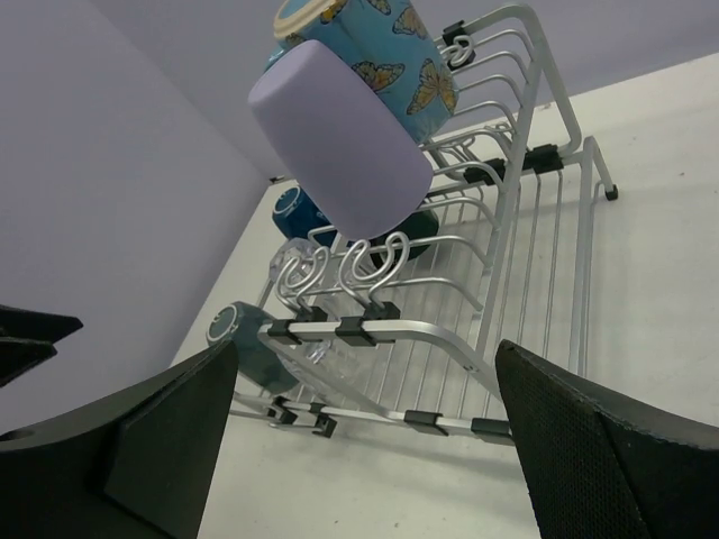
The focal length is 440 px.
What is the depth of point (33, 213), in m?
0.731
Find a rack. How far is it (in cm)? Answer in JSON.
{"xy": [485, 283], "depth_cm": 25.2}
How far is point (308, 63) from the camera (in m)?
0.226
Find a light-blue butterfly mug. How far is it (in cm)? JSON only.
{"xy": [380, 38], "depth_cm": 26.5}
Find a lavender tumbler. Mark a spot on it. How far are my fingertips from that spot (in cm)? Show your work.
Where the fingertips would meet: at (364, 329), depth ~ 14.9 cm
Lavender tumbler: at (335, 135), depth ~ 23.9 cm
Ahead = object depth - fingertip depth = 23.9 - 14.9 = 9.0 cm
Right of the fingertips ~ -1.6 cm
Down from the fingertips ~ -9.4 cm
Straight-line distance = sqrt(ahead**2 + right**2 + down**2) = sqrt(9.0**2 + (-1.6)**2 + (-9.4)**2) = 13.1 cm
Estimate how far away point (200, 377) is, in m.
0.106
